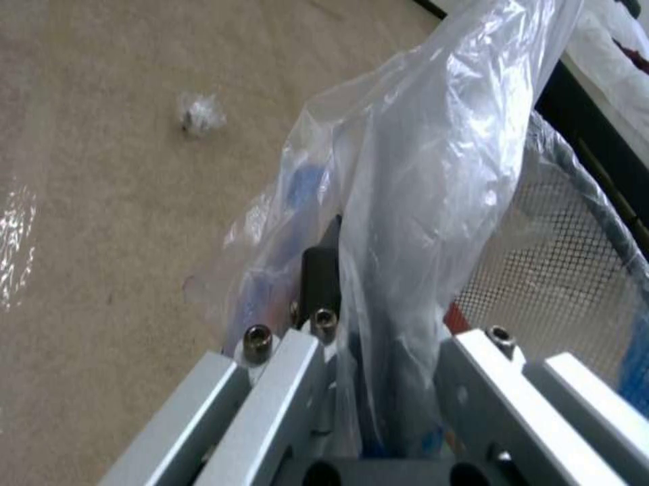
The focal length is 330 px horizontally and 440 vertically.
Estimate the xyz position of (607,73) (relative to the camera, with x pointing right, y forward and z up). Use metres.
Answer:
(1.778, 2.059, 0.799)

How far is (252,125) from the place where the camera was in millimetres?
824

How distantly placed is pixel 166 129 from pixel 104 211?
203 millimetres

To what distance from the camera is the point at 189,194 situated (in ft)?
2.094

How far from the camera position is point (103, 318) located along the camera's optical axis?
0.468 metres

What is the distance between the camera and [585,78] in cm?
212.9

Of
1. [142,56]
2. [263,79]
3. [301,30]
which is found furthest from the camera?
[301,30]

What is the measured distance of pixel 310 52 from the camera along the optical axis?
45.62 inches

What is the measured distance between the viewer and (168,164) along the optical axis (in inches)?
25.39

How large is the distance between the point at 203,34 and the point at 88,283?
0.630m

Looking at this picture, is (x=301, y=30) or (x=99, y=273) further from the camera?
(x=301, y=30)

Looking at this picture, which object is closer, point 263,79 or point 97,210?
point 97,210

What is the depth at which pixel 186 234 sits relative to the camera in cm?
59.5

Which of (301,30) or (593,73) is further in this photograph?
(593,73)

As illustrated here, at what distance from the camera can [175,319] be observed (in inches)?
20.38

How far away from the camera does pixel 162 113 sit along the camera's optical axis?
2.286 feet

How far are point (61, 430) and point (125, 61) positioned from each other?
1.889 ft

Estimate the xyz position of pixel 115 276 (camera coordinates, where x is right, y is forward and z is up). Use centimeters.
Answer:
(-32.1, 50.2, -4.0)

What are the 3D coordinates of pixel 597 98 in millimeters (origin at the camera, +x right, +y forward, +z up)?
(1732, 2073, 686)

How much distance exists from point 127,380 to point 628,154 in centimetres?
260.7

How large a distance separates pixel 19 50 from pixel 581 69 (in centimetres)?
279.7

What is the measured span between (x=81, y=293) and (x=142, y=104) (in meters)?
0.345

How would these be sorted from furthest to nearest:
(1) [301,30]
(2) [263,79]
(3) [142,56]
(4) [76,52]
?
(1) [301,30]
(2) [263,79]
(3) [142,56]
(4) [76,52]
